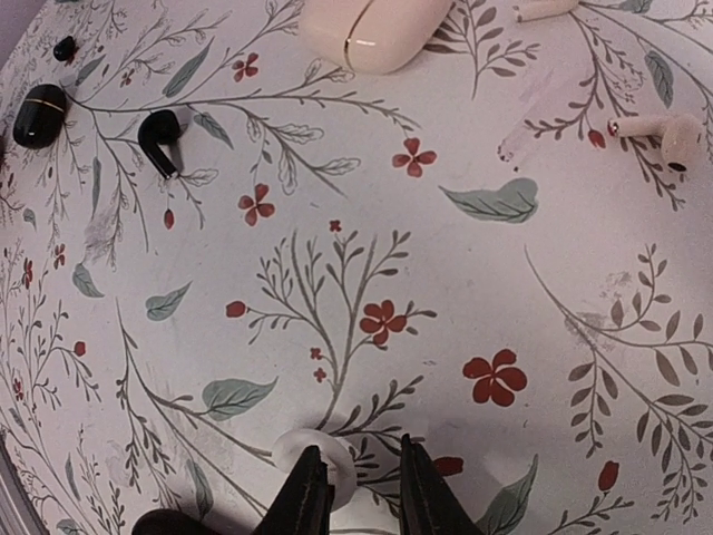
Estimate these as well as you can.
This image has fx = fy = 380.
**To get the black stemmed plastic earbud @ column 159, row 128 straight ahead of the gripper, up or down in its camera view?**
In the camera picture, the jaws need to travel toward the black stemmed plastic earbud @ column 159, row 128 by going up.

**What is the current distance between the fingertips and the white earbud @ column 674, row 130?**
Measured at the fingertips, my distance to the white earbud @ column 674, row 130 is 13.0 centimeters.

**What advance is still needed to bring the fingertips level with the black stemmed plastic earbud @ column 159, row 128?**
To be level with the black stemmed plastic earbud @ column 159, row 128, the gripper must still advance 8.3 centimeters.

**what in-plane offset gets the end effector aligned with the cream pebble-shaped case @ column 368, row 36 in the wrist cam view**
To center the cream pebble-shaped case on the tool axis, the gripper moves 0.2 centimeters right and 10.6 centimeters up.

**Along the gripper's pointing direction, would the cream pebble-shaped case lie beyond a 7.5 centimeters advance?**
no

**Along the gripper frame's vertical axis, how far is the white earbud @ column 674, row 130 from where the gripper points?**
The up/down move of the end effector in its own frame that lines it up with the white earbud @ column 674, row 130 is 8.9 centimeters up.

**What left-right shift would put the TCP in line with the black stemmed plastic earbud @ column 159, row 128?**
The sideways correction needed to align the end effector with the black stemmed plastic earbud @ column 159, row 128 is 8.2 centimeters left.

